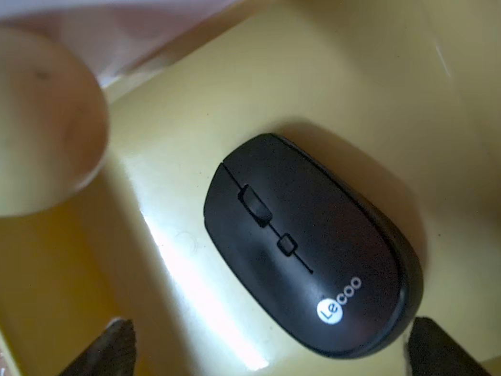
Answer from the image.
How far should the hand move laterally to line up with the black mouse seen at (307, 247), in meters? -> 0.012 meters right
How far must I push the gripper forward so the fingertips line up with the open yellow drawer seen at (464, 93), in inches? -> 2.6 inches
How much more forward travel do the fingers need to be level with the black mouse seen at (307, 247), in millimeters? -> 33 millimeters
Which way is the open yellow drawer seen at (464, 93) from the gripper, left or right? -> right
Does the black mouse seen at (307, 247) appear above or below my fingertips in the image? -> above
